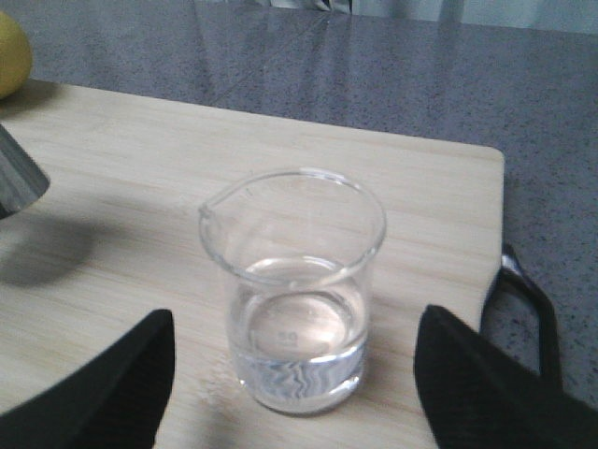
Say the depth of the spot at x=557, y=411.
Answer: 0.072 m
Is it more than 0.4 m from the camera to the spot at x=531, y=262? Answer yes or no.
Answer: no
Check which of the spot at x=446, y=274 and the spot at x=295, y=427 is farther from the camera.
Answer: the spot at x=446, y=274
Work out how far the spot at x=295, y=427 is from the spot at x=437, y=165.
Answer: 0.164 m
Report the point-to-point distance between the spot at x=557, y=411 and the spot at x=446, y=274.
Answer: 0.115 m
